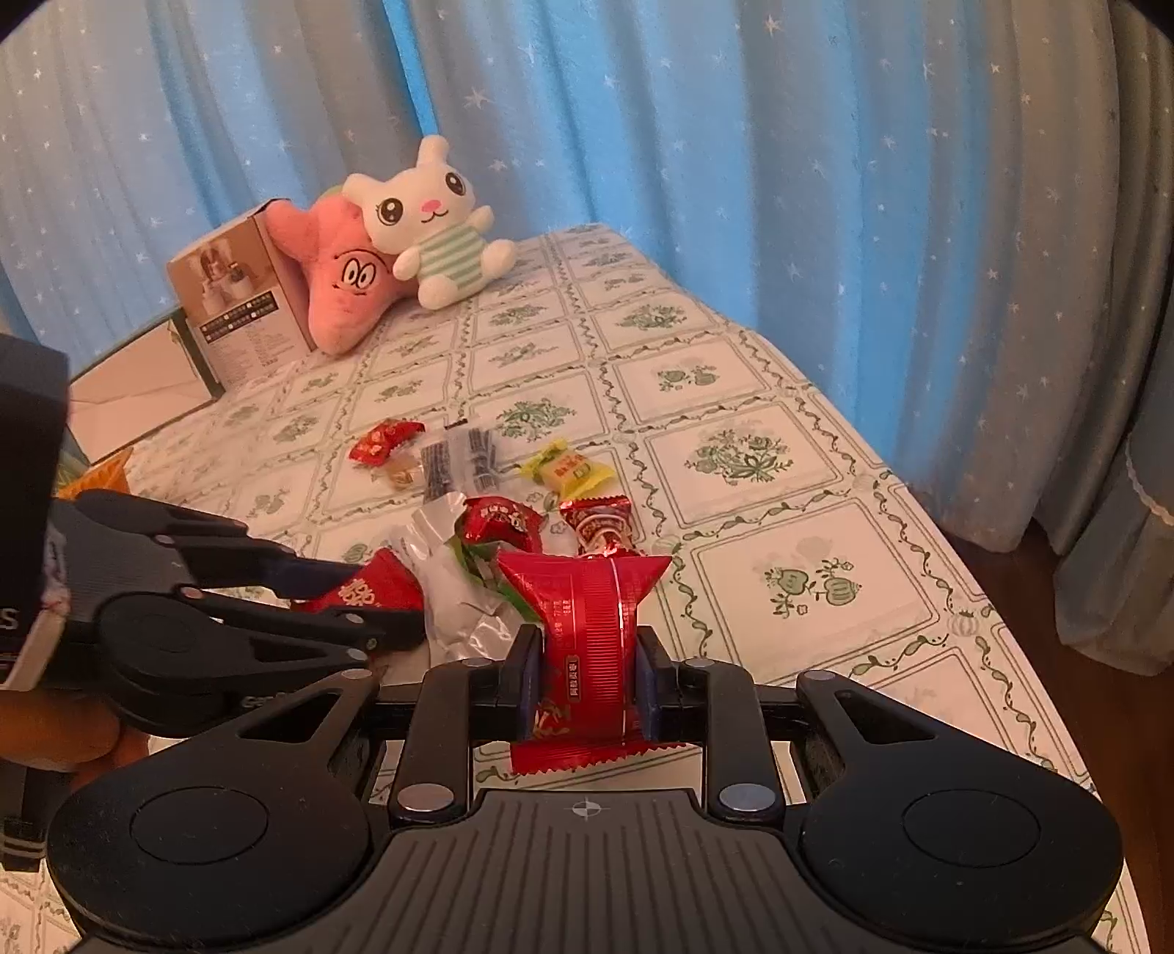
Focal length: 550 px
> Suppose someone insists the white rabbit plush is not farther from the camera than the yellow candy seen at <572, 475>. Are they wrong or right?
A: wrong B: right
A
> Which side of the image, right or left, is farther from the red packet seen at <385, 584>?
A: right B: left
A
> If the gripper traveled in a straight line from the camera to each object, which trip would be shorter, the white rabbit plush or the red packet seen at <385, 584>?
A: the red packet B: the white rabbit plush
A
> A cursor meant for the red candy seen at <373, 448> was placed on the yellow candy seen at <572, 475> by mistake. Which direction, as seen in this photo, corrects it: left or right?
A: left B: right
A
